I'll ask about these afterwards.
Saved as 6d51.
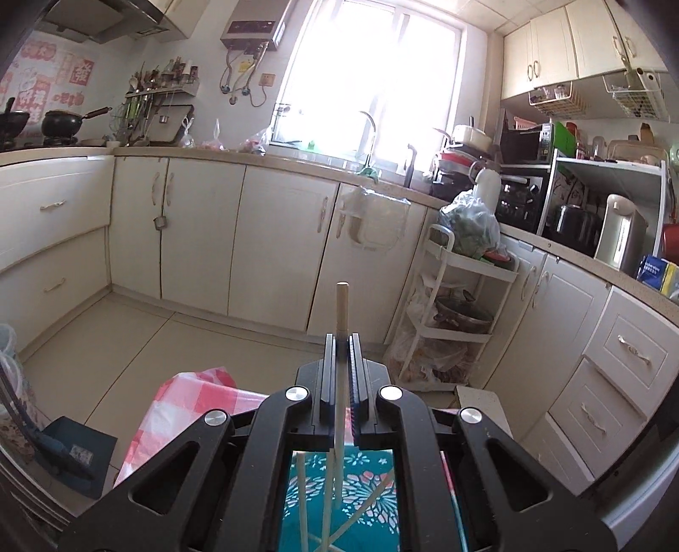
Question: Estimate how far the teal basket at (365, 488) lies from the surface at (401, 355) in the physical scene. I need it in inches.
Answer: 34.7

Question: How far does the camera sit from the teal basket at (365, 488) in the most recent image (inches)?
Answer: 5.7

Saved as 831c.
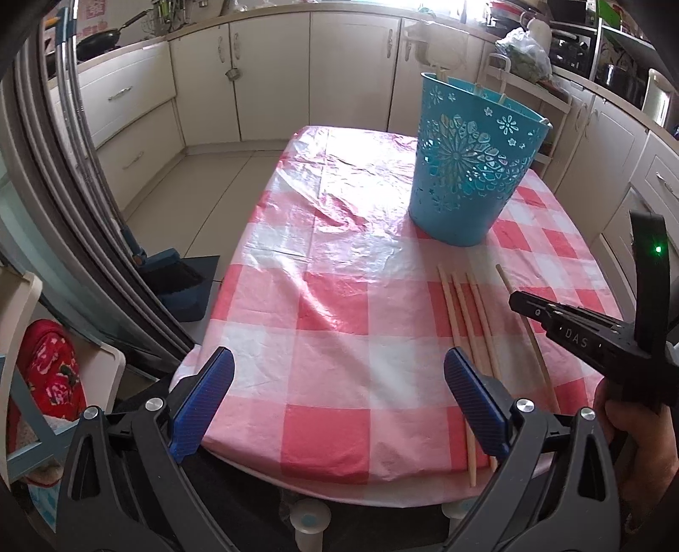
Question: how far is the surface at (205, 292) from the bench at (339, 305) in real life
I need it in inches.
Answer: 23.5

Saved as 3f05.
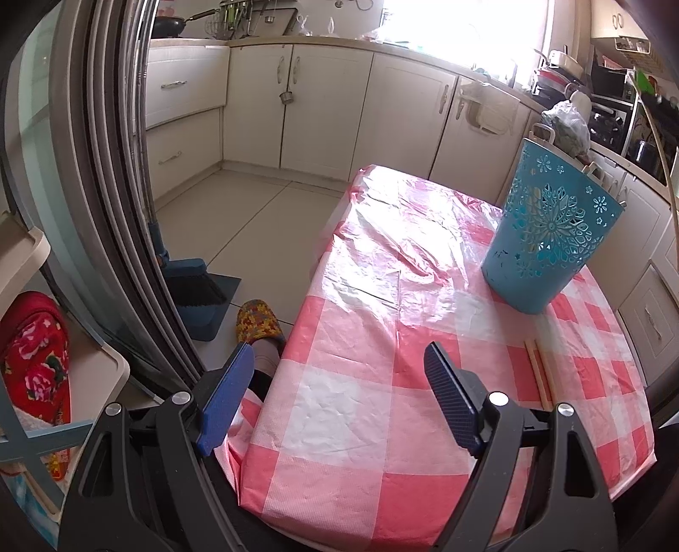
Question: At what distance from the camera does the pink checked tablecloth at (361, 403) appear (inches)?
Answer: 5.5

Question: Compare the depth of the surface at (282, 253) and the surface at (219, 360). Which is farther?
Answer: surface at (282, 253)

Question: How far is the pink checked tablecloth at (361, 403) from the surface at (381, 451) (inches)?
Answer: 1.3

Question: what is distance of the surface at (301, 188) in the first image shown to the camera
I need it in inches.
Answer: 37.5

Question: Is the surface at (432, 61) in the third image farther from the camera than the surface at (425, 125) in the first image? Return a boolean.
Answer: False

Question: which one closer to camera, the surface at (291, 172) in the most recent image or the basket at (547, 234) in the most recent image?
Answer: basket at (547, 234) in the most recent image

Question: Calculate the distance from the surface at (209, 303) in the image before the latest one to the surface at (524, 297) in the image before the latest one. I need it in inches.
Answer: 28.7

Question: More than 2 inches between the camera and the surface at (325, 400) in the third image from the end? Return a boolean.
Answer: True

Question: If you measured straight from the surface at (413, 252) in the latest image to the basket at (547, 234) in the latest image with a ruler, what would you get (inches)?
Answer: 5.6

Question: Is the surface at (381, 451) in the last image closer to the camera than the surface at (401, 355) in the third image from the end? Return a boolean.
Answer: True

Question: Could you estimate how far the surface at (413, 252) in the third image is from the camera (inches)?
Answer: 10.5

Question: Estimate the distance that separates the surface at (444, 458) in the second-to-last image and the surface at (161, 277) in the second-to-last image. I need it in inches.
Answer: 24.7

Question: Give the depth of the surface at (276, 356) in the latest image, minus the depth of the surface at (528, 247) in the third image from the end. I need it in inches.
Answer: -13.2

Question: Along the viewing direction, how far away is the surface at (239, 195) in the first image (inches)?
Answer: 37.2

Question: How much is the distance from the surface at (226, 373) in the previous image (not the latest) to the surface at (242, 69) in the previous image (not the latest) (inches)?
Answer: 51.3

